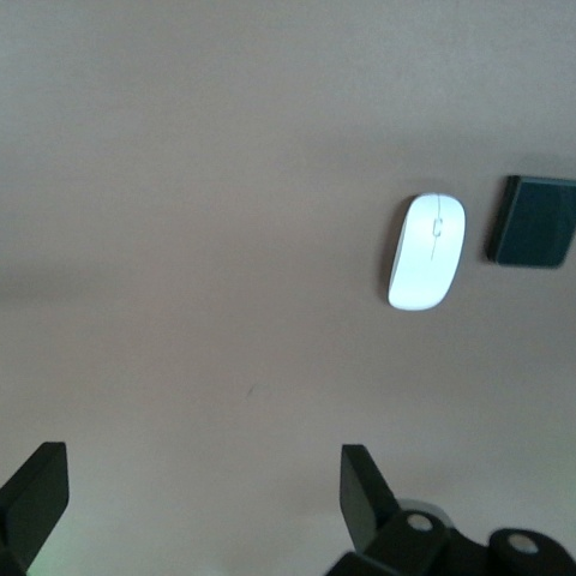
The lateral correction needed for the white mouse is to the right.
